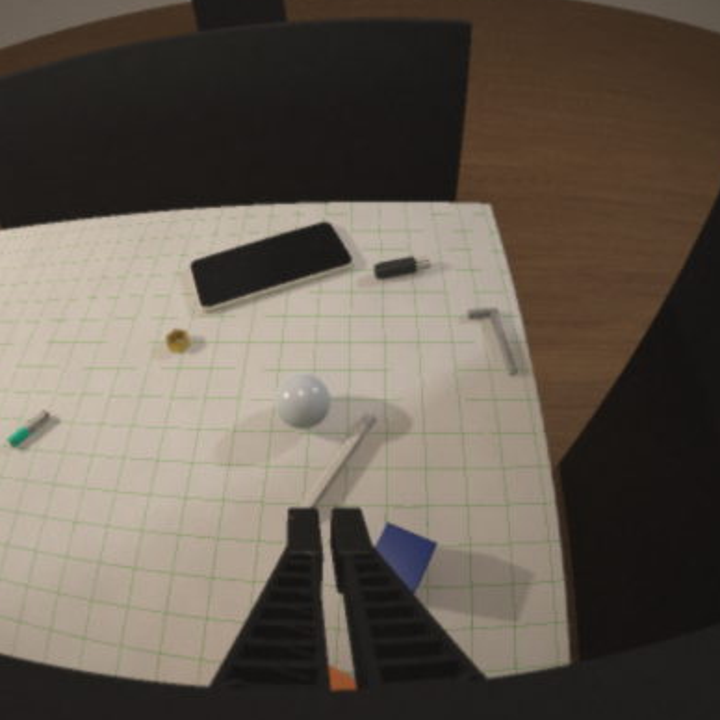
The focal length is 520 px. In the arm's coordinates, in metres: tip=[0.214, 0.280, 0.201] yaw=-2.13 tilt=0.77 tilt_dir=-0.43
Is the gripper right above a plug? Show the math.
Plug: at (401, 268)
Spot straight below the gripper: (341, 621)
Offset right in the image ≈ 0.069 m
Offset up in the image ≈ 0.309 m
Image right, in the arm's axes = (cos(yaw), sin(yaw)) = (cos(-2.13), sin(-2.13)) = (-0.531, -0.848)
Image up, in the arm's axes = (-sin(yaw), cos(yaw)) = (0.848, -0.531)
Move = offset right × image right + offset up × image up = 0.069 × (-0.531, -0.848) + 0.309 × (0.848, -0.531) = (0.225, -0.223) m
Target = tip + move = (0.214, 0.280) + (0.225, -0.223) = (0.439, 0.057) m
Distance to move = √(0.225² + (-0.223)²) = 0.317 m
Lined up (within 0.02 m)? 0.317 ≥ 0.02, so no
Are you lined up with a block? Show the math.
Block: at (405, 553)
Spot straight below the gripper: (341, 621)
Offset right in the image ≈ 0.042 m
Offset up in the image ≈ 0.035 m
Image right, in the arm's axes = (cos(yaw), sin(yaw)) = (cos(-2.13), sin(-2.13)) = (-0.531, -0.848)
Image up, in the arm's axes = (-sin(yaw), cos(yaw)) = (0.848, -0.531)
Move = offset right × image right + offset up × image up = 0.042 × (-0.531, -0.848) + 0.035 × (0.848, -0.531) = (0.007, -0.054) m
Target = tip + move = (0.214, 0.280) + (0.007, -0.054) = (0.221, 0.226) m
Distance to move = √(0.007² + (-0.054)²) = 0.054 m
Lined up (within 0.02 m)? 0.054 ≥ 0.02, so no
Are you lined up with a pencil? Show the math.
Pencil: at (340, 461)
Spot straight below the gripper: (341, 621)
Offset right in the image ≈ 0.002 m
Offset up in the image ≈ 0.115 m
Image right, in the arm's axes = (cos(yaw), sin(yaw)) = (cos(-2.13), sin(-2.13)) = (-0.531, -0.848)
Image up, in the arm's axes = (-sin(yaw), cos(yaw)) = (0.848, -0.531)
Move = offset right × image right + offset up × image up = 0.002 × (-0.531, -0.848) + 0.115 × (0.848, -0.531) = (0.096, -0.063) m
Target = tip + move = (0.214, 0.280) + (0.096, -0.063) = (0.310, 0.217) m
Distance to move = √(0.096² + (-0.063)²) = 0.115 m
Lined up (within 0.02 m)? 0.115 ≥ 0.02, so no
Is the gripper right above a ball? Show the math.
Ball: at (303, 401)
Spot straight below the gripper: (341, 621)
Offset right in the image ≈ -0.022 m
Offset up in the image ≈ 0.150 m
Image right, in the arm's axes = (cos(yaw), sin(yaw)) = (cos(-2.13), sin(-2.13)) = (-0.531, -0.848)
Image up, in the arm's axes = (-sin(yaw), cos(yaw)) = (0.848, -0.531)
Move = offset right × image right + offset up × image up = -0.022 × (-0.531, -0.848) + 0.150 × (0.848, -0.531) = (0.139, -0.061) m
Target = tip + move = (0.214, 0.280) + (0.139, -0.061) = (0.353, 0.219) m
Distance to move = √(0.139² + (-0.061)²) = 0.152 m
Lined up (within 0.02 m)? 0.152 ≥ 0.02, so no
